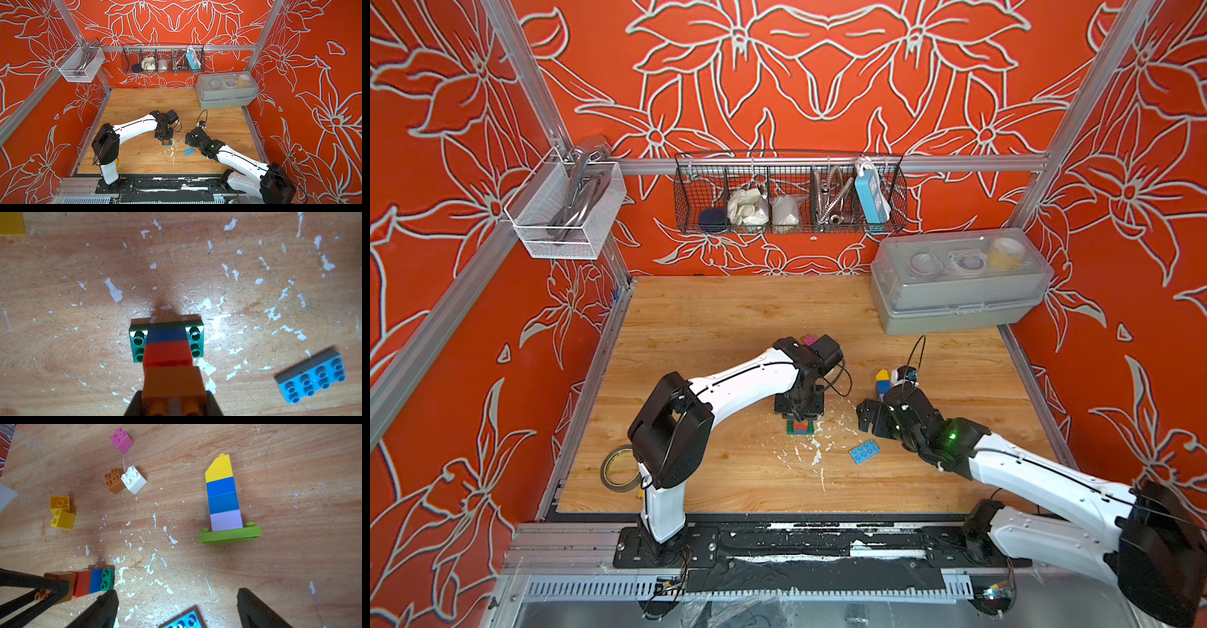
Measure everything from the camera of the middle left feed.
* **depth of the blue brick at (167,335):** 13 centimetres.
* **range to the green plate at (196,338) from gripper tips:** 5 centimetres.
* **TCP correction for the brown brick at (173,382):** 0 centimetres to the right, then 2 centimetres up.
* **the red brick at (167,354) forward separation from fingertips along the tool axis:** 2 centimetres.
